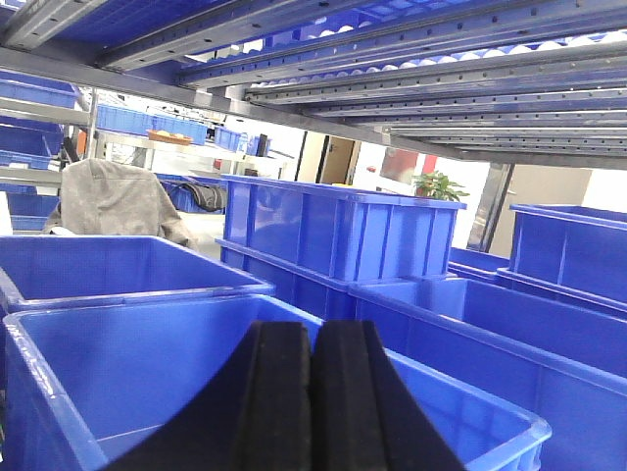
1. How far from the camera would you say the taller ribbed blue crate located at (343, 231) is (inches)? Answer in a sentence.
It's roughly 32.9 in from the lens.
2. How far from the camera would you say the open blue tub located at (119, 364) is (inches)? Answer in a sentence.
It's roughly 21.5 in from the lens.
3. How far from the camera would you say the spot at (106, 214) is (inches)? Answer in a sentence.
It's roughly 75.1 in from the lens.
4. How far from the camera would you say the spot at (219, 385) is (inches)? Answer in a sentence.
It's roughly 3.6 in from the lens.
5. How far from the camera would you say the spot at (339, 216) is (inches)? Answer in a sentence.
It's roughly 33.1 in from the lens.
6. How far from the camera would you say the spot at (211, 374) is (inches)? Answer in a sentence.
It's roughly 24.3 in from the lens.
